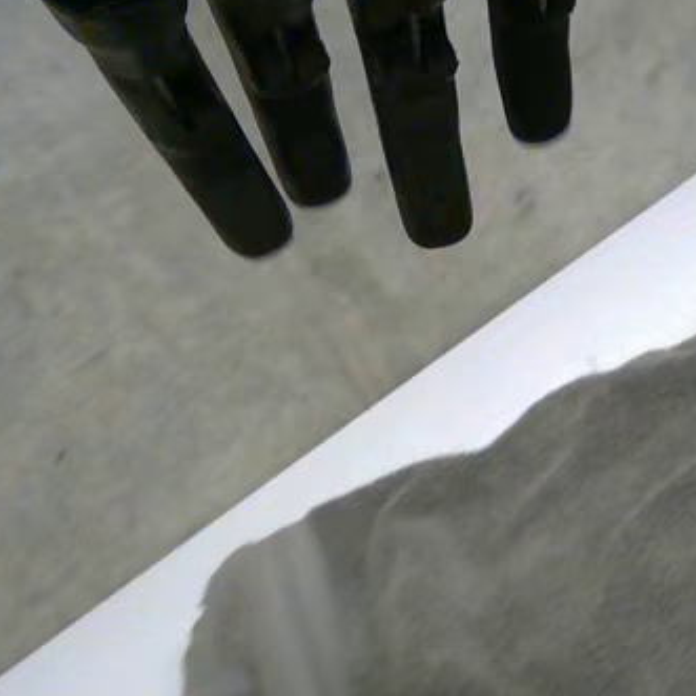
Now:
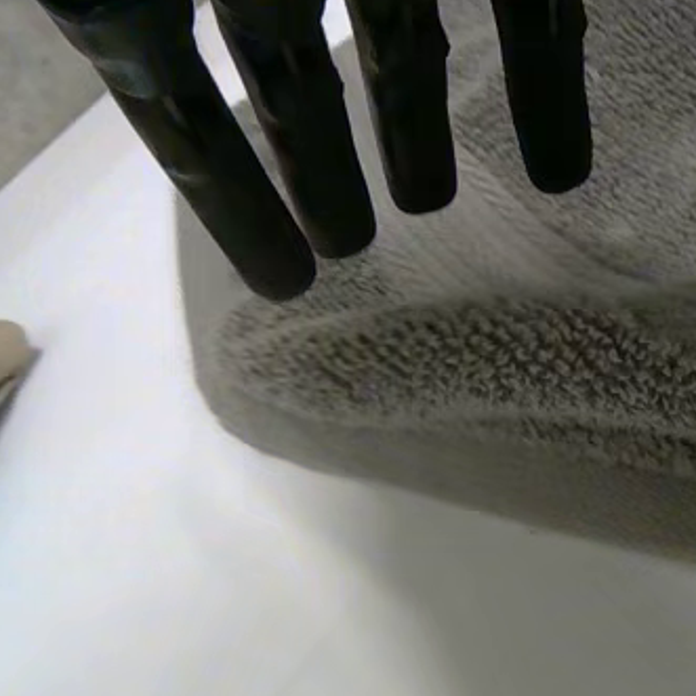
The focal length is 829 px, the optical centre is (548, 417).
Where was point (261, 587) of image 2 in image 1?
out of view
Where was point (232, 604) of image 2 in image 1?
out of view
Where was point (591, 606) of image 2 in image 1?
out of view
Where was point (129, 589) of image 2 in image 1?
out of view
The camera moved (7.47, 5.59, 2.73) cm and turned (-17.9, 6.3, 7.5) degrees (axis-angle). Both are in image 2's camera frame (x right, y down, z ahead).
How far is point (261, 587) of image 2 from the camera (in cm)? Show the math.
Same point in image 1: out of view, so can't triangulate
Estimated depth ≈ 19.1 cm
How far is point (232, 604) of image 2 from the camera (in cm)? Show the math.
Same point in image 1: out of view, so can't triangulate
Estimated depth ≈ 19.2 cm
